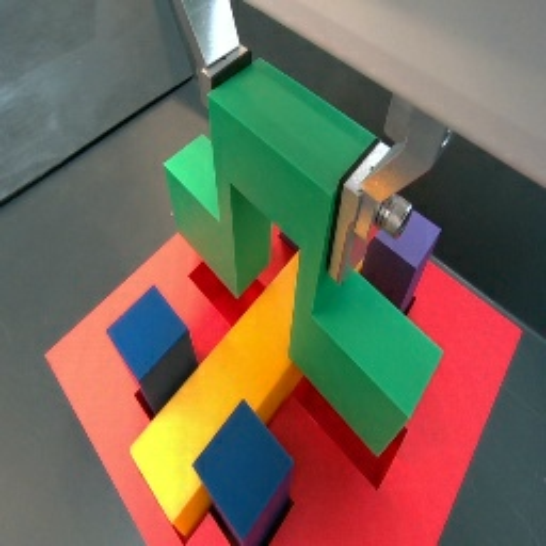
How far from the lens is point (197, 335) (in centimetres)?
22.5

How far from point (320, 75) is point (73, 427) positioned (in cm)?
32.5

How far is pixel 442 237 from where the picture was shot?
0.31 meters

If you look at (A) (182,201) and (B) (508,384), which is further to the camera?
(B) (508,384)

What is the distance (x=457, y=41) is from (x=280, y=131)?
6.7 cm

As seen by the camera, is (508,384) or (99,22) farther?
(99,22)

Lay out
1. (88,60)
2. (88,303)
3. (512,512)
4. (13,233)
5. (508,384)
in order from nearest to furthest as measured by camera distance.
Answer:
(512,512) < (508,384) < (88,303) < (13,233) < (88,60)

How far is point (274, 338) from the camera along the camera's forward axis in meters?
0.19

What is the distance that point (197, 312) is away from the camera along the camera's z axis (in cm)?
23.4

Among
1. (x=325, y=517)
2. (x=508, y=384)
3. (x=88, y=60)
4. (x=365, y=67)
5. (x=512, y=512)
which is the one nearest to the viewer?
(x=365, y=67)

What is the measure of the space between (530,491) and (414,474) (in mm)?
112

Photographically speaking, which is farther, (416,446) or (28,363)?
(28,363)

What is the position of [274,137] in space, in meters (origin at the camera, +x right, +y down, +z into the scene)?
(0.003, -0.036, 0.119)

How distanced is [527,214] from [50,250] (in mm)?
427

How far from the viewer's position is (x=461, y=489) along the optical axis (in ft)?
0.75

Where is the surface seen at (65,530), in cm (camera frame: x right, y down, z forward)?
(-13.5, 12.9, 22.0)

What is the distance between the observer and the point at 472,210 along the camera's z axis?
0.28m

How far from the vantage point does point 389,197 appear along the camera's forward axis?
0.11 m

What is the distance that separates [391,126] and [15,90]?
436 millimetres

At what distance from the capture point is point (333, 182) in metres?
0.11

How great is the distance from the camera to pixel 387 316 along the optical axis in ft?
0.49

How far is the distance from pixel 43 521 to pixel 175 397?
13.6 centimetres

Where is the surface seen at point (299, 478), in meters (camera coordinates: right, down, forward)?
(0.018, 0.085, 0.183)
